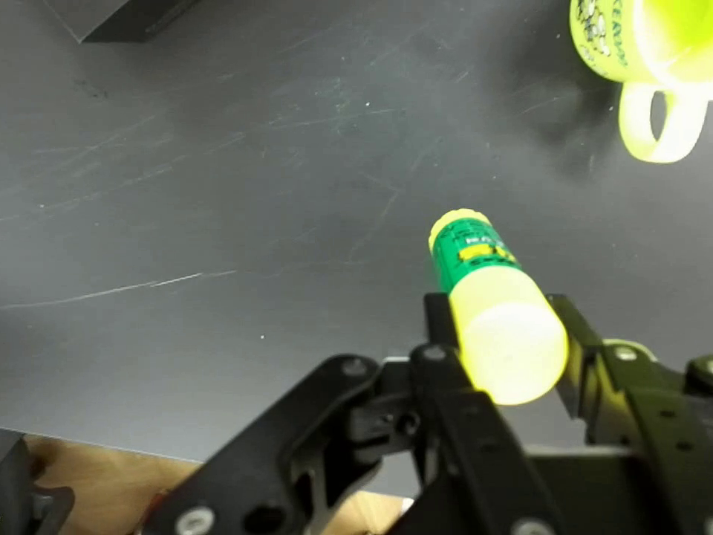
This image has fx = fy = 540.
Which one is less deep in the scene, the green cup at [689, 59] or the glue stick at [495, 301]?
glue stick

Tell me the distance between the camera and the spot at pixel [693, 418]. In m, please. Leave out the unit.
0.091

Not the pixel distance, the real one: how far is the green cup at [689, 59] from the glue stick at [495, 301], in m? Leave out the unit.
0.204

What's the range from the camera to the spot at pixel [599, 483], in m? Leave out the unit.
0.086

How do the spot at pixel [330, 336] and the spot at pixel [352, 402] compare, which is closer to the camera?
spot at pixel [352, 402]

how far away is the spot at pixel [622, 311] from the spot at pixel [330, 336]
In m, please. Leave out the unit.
0.215

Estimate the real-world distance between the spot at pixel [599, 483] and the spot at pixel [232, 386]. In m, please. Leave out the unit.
0.373

